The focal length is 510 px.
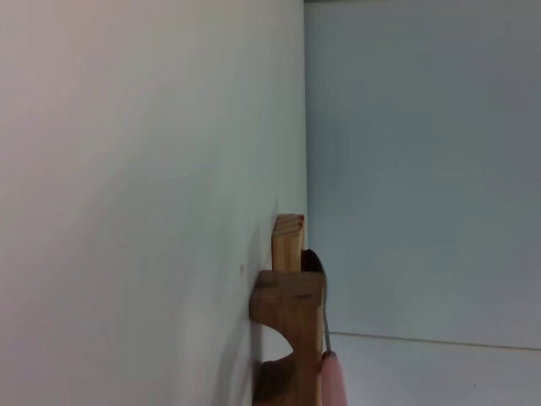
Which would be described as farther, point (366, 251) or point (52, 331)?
point (366, 251)

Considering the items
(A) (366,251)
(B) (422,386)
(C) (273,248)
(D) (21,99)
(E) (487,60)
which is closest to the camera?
(D) (21,99)

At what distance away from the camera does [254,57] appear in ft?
0.711

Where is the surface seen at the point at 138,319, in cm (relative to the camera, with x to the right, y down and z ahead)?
(-2.5, 2.2, 10.0)

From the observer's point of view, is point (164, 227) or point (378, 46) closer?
point (164, 227)

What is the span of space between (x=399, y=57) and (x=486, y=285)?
26.3 centimetres

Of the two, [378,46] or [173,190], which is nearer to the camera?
[173,190]

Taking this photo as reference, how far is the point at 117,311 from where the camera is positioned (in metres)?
0.091

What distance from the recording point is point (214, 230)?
0.155 m

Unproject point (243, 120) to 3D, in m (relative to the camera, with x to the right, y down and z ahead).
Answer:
(-0.008, -0.033, 0.197)

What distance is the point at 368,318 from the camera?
60.6 cm

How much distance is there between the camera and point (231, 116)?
0.575ft

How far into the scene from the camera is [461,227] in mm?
517

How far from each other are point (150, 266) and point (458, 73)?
1.332 feet

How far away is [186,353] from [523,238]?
466 mm

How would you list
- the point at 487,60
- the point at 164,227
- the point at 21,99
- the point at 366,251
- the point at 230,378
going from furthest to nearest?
the point at 366,251
the point at 487,60
the point at 230,378
the point at 164,227
the point at 21,99

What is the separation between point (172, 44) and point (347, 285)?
0.500 meters

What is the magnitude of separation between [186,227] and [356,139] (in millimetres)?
383

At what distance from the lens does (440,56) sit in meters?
0.438

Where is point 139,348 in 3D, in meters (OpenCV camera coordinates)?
(-0.025, 0.028, 0.101)

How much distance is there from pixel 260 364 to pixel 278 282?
48 millimetres

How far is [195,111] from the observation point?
134mm

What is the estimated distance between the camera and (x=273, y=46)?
0.269 m
